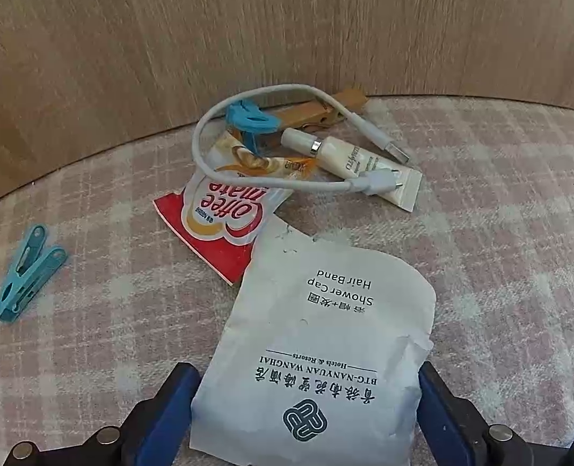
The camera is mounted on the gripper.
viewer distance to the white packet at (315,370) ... 0.103 m
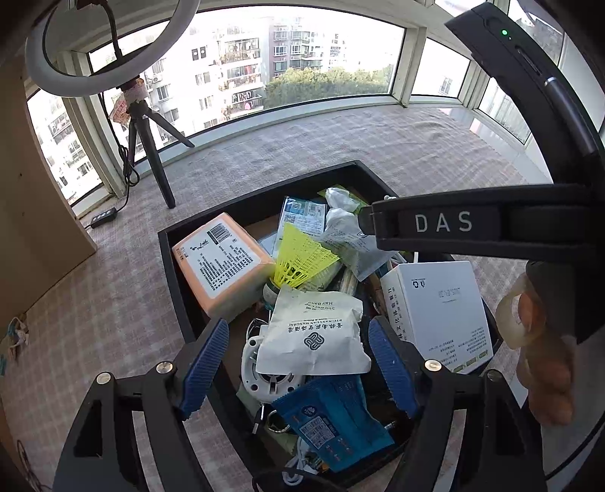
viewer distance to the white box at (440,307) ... 0.184 m
